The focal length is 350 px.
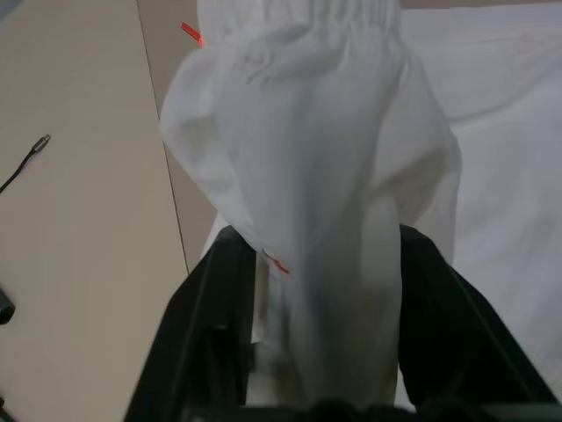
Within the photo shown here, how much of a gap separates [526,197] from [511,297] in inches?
2.34

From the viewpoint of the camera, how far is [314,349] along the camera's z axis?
0.066 metres

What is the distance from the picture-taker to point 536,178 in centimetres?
20.4

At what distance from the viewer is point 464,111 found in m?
0.227

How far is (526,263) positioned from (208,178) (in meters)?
0.199

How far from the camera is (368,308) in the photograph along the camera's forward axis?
66 millimetres

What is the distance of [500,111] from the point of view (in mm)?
219

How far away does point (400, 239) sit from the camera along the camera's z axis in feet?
0.233

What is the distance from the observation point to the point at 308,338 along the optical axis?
0.067m

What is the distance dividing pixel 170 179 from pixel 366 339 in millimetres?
290

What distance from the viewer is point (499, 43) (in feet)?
0.746

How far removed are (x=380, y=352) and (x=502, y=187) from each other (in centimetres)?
18.9

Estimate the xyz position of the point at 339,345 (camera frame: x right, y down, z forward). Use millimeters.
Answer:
(11, 25, 66)

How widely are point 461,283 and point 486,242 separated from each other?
0.167m

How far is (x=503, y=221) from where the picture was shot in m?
0.205

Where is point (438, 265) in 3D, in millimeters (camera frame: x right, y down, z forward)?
(30, 10, 66)

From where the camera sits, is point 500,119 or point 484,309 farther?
point 500,119

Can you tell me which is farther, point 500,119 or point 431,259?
point 500,119

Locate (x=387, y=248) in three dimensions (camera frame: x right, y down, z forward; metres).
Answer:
(0.021, 0.007, 0.067)

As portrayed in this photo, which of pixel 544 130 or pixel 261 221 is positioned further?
pixel 544 130
